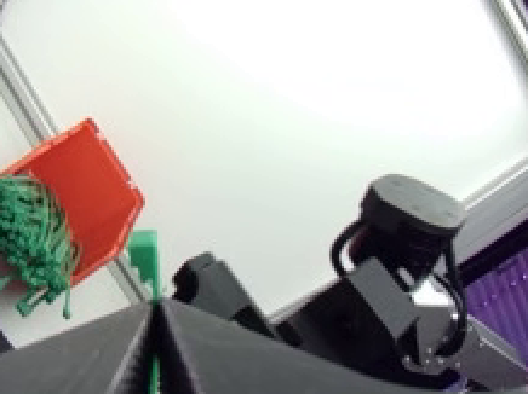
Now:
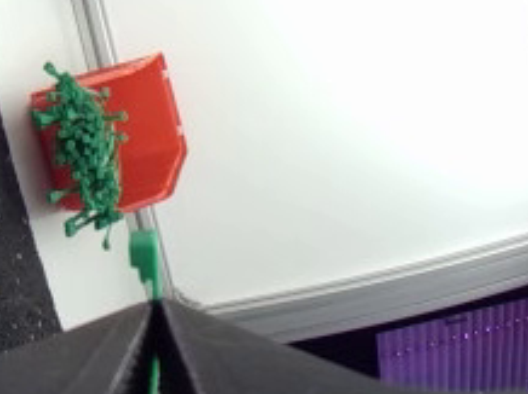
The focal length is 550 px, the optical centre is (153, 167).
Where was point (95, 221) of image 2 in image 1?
[46, 295]
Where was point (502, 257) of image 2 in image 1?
[502, 194]
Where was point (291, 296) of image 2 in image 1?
[299, 304]
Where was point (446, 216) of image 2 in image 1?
[426, 176]
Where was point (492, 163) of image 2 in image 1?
[454, 108]
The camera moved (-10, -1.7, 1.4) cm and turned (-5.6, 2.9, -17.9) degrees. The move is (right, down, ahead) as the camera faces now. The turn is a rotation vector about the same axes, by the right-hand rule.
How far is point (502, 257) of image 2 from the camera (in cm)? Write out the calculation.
In image 1: (502, 194)
Lens distortion: too large to triangulate
Depth by eye ≈ 76.5 cm
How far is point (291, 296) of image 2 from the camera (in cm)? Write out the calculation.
In image 1: (299, 304)
Lens distortion: too large to triangulate
Depth by eye ≈ 84.9 cm
